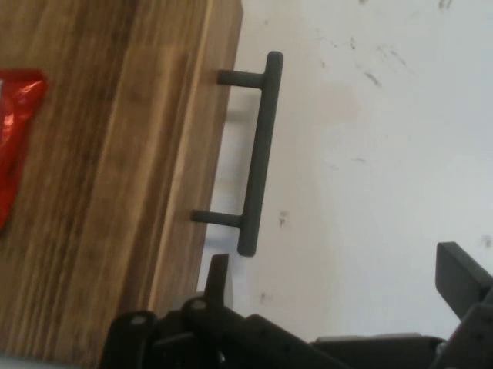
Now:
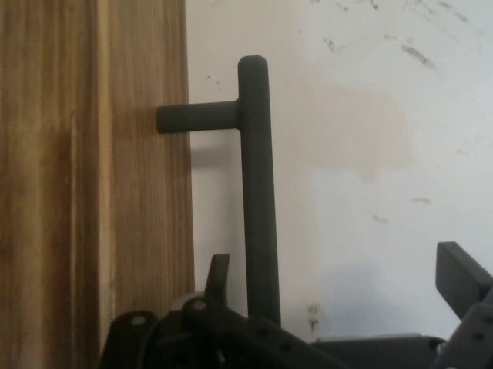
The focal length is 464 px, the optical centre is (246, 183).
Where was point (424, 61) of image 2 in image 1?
[376, 83]
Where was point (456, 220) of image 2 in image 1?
[378, 175]
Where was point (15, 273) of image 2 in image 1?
[150, 111]
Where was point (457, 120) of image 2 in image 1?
[389, 119]
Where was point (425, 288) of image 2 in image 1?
[353, 212]
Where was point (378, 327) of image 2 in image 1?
[321, 230]
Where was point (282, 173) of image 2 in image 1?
[280, 133]
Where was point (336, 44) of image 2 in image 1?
[326, 65]
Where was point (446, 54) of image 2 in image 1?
[389, 81]
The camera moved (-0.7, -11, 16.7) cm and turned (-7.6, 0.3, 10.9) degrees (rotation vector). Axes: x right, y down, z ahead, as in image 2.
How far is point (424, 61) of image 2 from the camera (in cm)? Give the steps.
Same point in image 1: (376, 83)
Lens distortion: small
With the camera's turn undone = (376, 83) rotated by (7.6, -0.3, -10.9) degrees = (351, -7)
Shift in x = 351 − 424 = -73 px
Pixels from centre = 351 − 246 = 105 px
Depth = (focal length × move right − pixels from centre × move ahead) ÷ shift = (464 × (-0.7) − 105 × 16.7) ÷ (-73) = (-324.8 − 1753.5) ÷ (-73) = -2078.3 ÷ (-73) = 28.5 cm
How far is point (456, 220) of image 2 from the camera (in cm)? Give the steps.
Same point in image 1: (378, 175)
Lens distortion: small
With the camera's turn undone = (378, 175) rotated by (7.6, -0.3, -10.9) degrees = (367, 88)
Shift in y = 88 − 220 = -132 px
Pixels from centre = 88 − 183 = -95 px
Depth = (focal length × move down − pixels from centre × move ahead) ÷ shift = (464 × (-11) − (-95) × 16.7) ÷ (-132) = (-5104 − (-1586.5)) ÷ (-132) = -3517.5 ÷ (-132) = 26.6 cm
